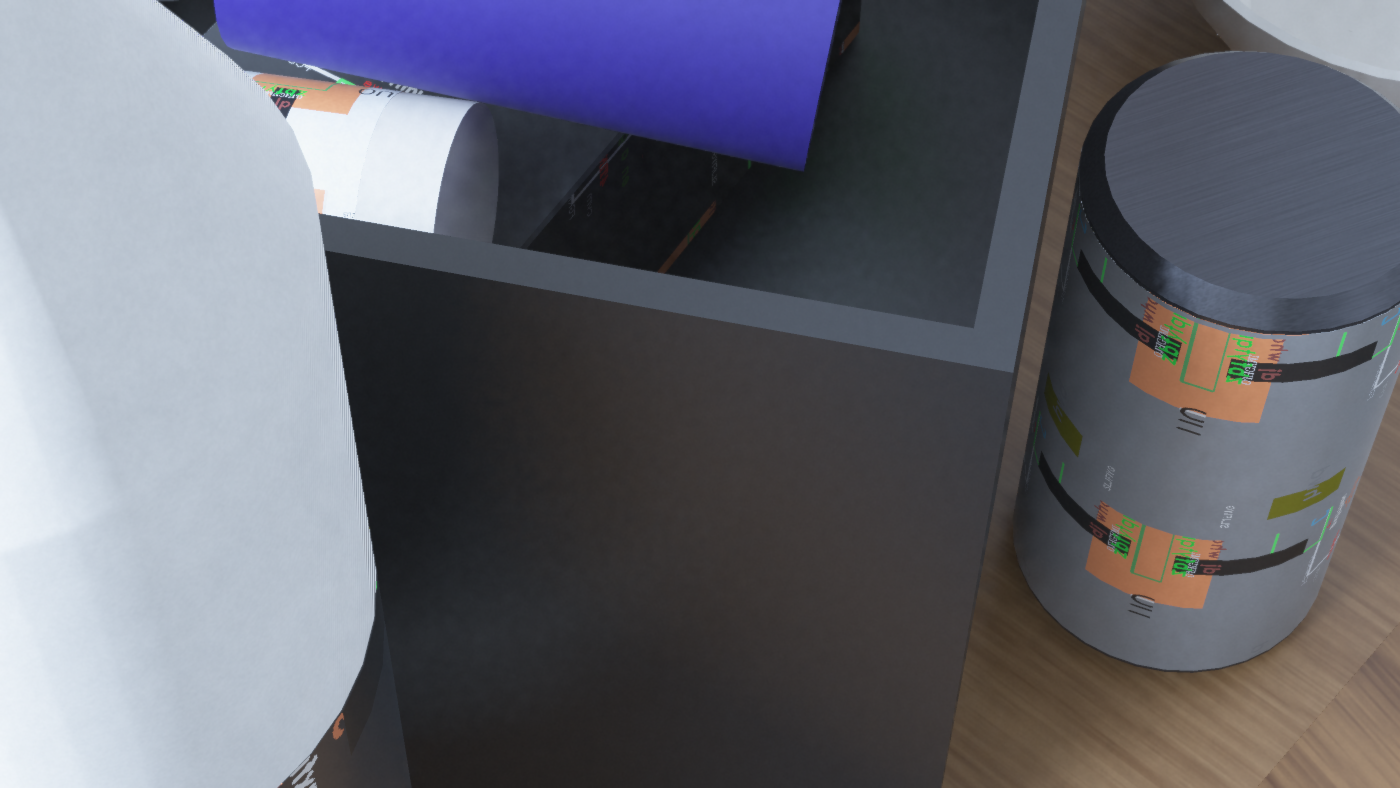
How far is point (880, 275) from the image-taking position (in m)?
0.609

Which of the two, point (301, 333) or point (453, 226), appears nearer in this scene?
point (301, 333)

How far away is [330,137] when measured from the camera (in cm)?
48.9

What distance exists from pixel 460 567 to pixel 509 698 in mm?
43

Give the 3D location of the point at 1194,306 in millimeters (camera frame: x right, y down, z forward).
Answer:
(85, -15, 457)

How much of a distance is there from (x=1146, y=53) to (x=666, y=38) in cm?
22.2

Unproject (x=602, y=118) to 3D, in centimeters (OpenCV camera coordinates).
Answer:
(-1.8, -5.1, 48.9)

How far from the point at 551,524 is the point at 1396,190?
0.526ft

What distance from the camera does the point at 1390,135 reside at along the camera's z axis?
0.476 meters

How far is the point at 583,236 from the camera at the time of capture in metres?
0.555

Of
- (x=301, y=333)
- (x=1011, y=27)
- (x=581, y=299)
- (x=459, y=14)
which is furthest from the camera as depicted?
(x=1011, y=27)

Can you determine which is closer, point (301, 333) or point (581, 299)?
point (301, 333)

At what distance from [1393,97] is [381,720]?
1.028 ft

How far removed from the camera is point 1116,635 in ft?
1.775

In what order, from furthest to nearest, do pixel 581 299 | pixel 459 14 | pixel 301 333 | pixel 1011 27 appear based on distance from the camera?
pixel 1011 27
pixel 459 14
pixel 581 299
pixel 301 333

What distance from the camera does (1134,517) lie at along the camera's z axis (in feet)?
1.669

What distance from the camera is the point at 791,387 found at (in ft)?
1.306

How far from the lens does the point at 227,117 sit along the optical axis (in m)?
0.306

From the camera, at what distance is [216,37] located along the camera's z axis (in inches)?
22.21

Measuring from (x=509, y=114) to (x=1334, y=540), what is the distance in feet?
0.620

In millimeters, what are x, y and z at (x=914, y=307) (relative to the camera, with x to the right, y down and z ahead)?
(49, -20, 604)

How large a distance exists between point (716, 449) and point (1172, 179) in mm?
108
